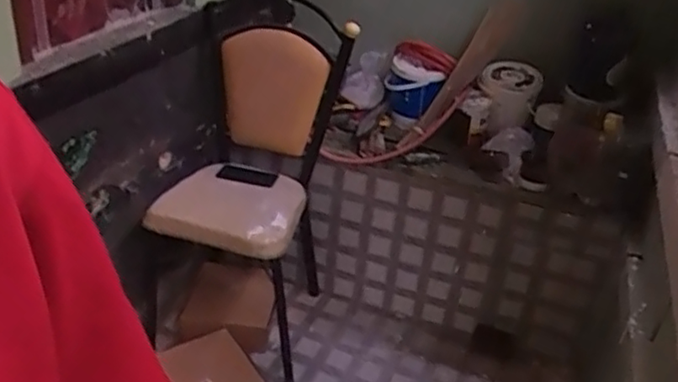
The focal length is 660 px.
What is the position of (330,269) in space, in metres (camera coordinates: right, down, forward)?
(-0.029, 0.255, 2.133)

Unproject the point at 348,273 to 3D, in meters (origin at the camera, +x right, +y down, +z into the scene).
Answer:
(0.031, 0.264, 2.118)

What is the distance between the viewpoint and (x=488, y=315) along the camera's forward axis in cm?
203.3

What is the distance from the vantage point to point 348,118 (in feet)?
6.680

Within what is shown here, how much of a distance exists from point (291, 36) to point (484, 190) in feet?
2.263

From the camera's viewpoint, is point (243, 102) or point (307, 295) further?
point (307, 295)

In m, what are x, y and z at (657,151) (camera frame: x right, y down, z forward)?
(0.740, -0.093, 1.529)

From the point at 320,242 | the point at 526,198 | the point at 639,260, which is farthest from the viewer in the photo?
the point at 320,242

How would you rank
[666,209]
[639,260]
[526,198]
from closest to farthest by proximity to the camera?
[666,209] < [639,260] < [526,198]

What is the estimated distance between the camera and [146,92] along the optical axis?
5.256 feet

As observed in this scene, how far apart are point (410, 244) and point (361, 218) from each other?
0.561 ft

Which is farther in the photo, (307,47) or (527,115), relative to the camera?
(527,115)

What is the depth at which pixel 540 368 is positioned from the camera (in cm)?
199.3

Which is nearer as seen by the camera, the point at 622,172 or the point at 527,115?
the point at 622,172

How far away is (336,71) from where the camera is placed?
1.745 m

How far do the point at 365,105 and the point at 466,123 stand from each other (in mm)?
319

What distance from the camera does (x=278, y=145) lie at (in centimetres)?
185.4

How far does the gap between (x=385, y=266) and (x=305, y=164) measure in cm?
46.7

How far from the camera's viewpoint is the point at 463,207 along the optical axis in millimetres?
1899

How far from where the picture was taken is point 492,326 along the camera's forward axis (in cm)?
205.8

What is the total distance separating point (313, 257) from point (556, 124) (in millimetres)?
858

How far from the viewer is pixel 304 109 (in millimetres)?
1787
